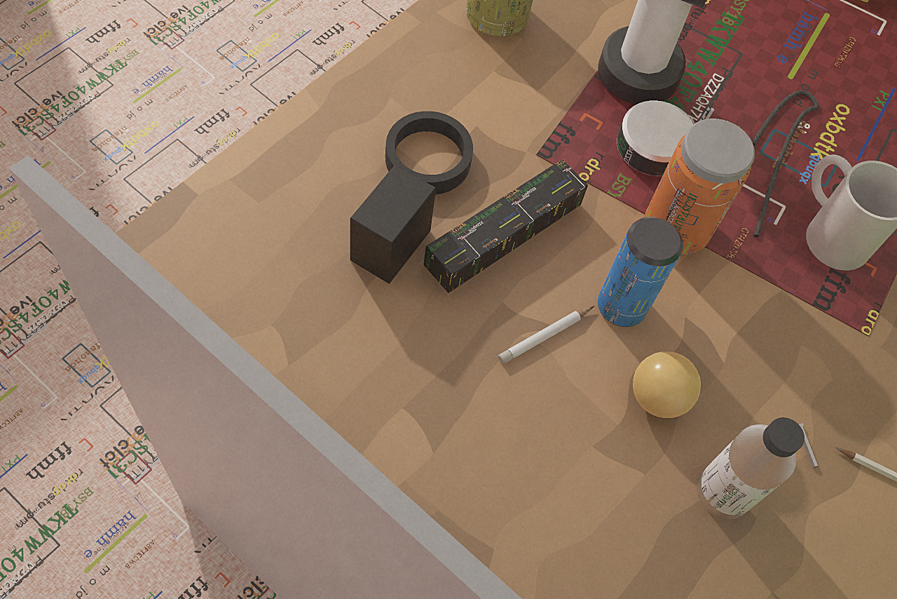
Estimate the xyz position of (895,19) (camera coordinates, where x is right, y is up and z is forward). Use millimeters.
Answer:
(567, 355, 1268)

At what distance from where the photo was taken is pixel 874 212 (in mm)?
1079

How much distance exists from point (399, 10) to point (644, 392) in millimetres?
1583

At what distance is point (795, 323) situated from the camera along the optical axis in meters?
1.048

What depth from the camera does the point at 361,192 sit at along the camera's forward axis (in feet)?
3.539

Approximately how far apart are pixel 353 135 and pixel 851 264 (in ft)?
1.833

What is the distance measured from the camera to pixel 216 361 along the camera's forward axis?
0.803 meters

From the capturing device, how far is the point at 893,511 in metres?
0.959

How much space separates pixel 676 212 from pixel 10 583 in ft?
4.170

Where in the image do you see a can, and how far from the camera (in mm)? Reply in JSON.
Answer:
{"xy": [640, 271], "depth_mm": 928}

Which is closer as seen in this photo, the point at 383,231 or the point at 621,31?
the point at 383,231

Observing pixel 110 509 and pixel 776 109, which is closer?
pixel 776 109

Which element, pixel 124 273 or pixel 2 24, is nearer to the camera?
pixel 124 273

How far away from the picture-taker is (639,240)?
0.920m

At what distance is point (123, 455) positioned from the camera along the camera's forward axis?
5.781 ft

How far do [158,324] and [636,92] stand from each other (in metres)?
0.602

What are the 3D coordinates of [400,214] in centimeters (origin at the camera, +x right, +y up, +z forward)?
(-4.7, 8.2, 97.2)

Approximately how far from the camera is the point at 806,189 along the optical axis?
1.130 meters
